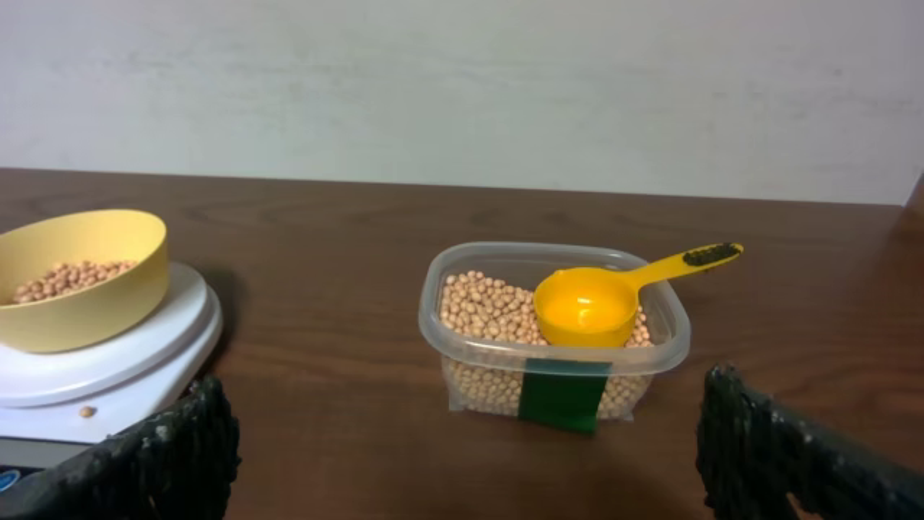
- How long is a straight line from the fingertips to the yellow scoop?
- ~21.7 centimeters.
